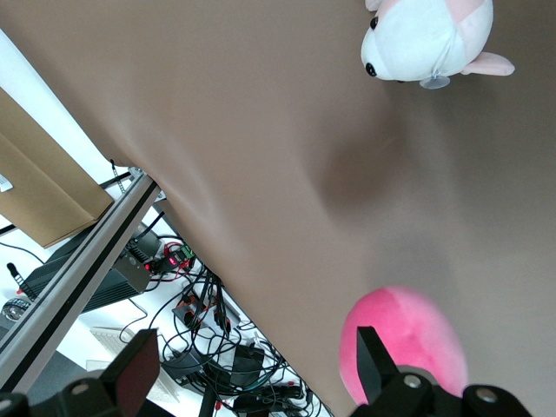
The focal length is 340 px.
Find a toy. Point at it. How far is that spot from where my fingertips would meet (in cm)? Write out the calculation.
Where the fingertips would meet: at (257, 332), depth ≈ 16.4 cm
Toy: at (423, 41), depth ≈ 29.0 cm
Ahead = object depth - fingertip depth = 29.0 - 16.4 = 12.6 cm
Right of the fingertips ≈ 13.5 cm
Down from the fingertips ≈ -20.6 cm
Total distance = √(ahead² + right² + down²) = √(12.6² + 13.5² + (-20.6)²) = 27.7 cm
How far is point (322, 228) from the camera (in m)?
0.636
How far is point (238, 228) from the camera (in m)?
0.656
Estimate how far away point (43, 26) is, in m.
0.466
